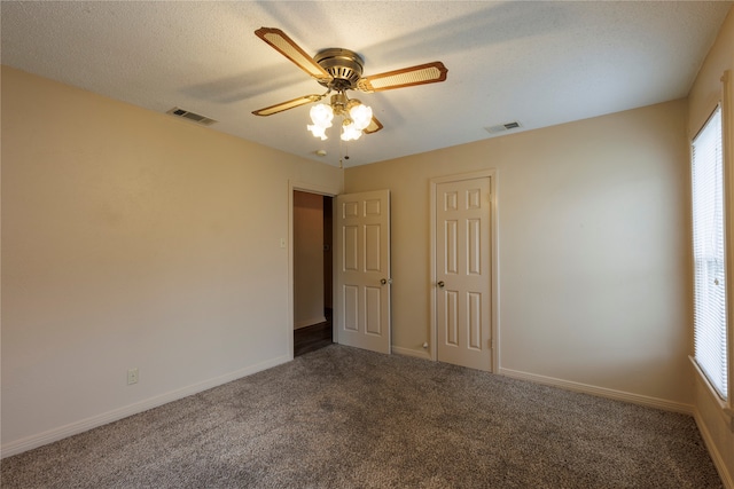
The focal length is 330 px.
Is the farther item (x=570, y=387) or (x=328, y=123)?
(x=570, y=387)

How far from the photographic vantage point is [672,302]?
2.58 m

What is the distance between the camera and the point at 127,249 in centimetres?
260

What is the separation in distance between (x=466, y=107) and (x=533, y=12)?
3.41ft

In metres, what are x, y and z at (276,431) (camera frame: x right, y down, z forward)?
(-0.64, 1.33, 2.34)

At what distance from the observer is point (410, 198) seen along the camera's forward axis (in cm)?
399

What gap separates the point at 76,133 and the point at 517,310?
3.95 metres

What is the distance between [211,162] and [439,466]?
3.09 meters

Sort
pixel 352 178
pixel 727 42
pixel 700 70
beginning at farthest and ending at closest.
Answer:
pixel 352 178, pixel 700 70, pixel 727 42

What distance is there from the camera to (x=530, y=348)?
10.5ft

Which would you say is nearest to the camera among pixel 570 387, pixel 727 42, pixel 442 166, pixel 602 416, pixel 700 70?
pixel 727 42

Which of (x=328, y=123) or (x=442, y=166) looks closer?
(x=328, y=123)

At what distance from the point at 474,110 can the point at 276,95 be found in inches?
62.4

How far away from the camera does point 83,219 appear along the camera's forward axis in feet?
7.80

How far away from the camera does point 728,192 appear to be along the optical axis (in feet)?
5.47

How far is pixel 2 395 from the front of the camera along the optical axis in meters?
2.05

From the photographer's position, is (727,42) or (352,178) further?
(352,178)

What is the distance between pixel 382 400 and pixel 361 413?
0.94ft

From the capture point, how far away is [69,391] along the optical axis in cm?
230

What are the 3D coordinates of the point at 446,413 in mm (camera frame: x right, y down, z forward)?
(620, 1321, 2568)

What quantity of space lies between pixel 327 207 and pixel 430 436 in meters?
5.21

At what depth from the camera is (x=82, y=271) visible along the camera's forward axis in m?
2.37

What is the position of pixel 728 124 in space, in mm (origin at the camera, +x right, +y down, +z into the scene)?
(1797, -598, 1639)
